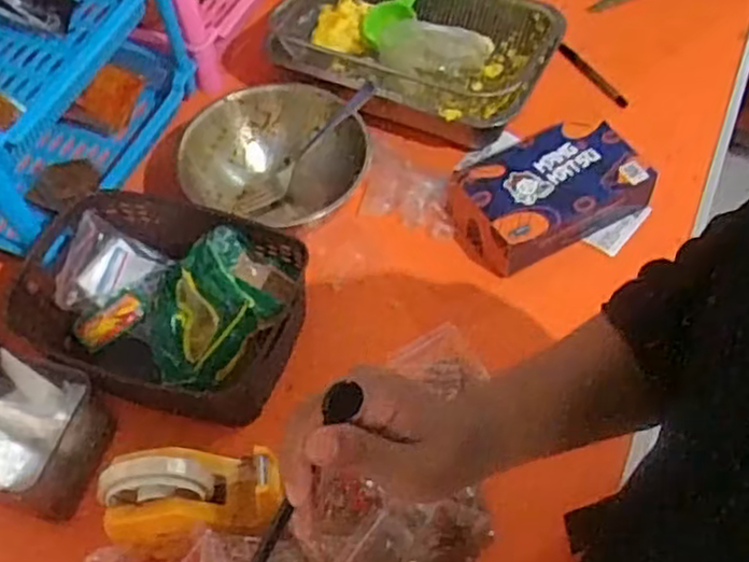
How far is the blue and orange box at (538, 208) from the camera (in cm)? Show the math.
Edge pixels: (455, 235), (634, 151)
Actual size ~ 20.4 cm
Size in the image = sqrt((634 - 455)**2 + (235 - 151)**2) = 198 px
Focal length ~ 800 px
Depth = focal length * actual size / size in the image = 800 * 20.4 / 198 = 82.4 cm
